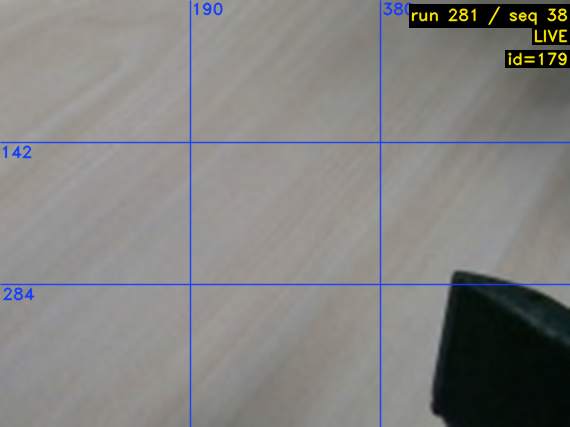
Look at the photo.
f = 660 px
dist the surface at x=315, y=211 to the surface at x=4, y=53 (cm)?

10.7

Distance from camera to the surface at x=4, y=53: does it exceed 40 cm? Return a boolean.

false

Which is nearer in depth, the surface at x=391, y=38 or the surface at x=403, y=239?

surface at x=403, y=239

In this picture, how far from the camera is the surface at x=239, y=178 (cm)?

19.3

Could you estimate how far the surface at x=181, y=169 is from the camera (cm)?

18.9

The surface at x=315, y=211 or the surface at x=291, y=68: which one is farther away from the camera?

surface at x=291, y=68

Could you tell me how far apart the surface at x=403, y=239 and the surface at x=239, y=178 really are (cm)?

4.9

